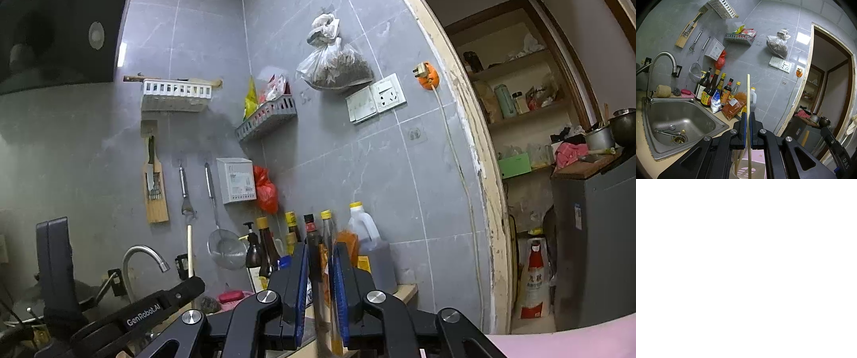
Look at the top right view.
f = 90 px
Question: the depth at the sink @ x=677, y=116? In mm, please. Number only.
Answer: 394

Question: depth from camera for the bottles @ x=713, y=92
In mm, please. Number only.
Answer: 522

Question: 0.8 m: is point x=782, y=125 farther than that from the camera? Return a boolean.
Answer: False

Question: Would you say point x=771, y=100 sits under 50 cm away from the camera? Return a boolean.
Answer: False

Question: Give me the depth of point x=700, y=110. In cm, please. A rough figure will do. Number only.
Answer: 47

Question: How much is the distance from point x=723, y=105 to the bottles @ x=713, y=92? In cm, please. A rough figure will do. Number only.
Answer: 17

